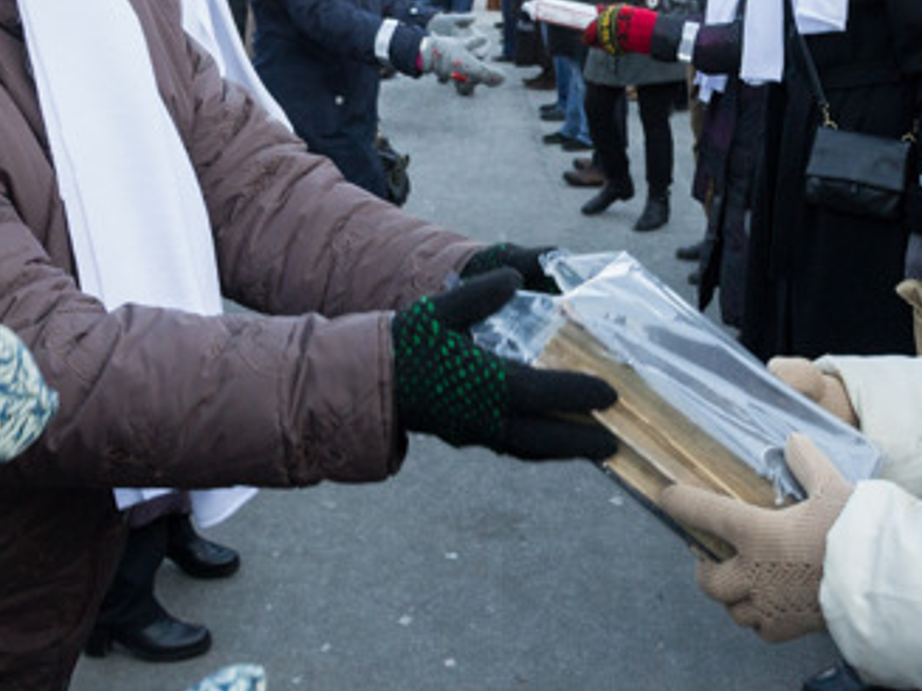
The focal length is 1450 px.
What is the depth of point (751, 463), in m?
1.014
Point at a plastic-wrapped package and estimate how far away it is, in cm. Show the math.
Pixel: (672, 387)
Edges: (523, 294), (858, 480)
Apparent span = sqrt((858 - 523)**2 + (480 - 294)**2) = 383 px
Real span ~ 28.5 cm
Distance = focal length * real span / apparent span = 1450 * 28.5 / 383 = 107.9 cm
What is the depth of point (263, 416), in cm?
103.6
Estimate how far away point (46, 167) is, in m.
1.186
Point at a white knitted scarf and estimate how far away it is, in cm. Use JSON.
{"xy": [94, 119], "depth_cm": 122.9}
